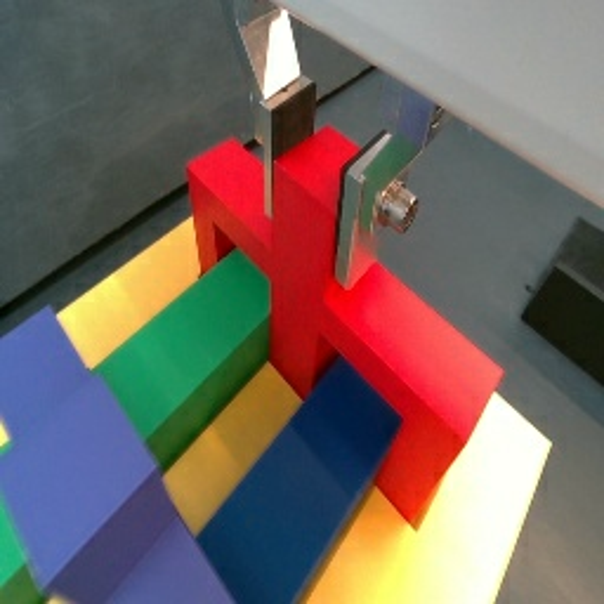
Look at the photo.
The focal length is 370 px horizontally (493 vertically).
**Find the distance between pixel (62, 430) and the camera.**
Approximately 9.8 cm

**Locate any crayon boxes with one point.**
The camera can't see the crayon boxes from here.

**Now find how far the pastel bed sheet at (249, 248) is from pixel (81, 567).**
I'd need a view that shows the pastel bed sheet, and this one doesn't.

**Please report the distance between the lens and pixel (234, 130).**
Approximately 37.0 cm

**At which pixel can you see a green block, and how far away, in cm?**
(166, 355), 16.3 cm

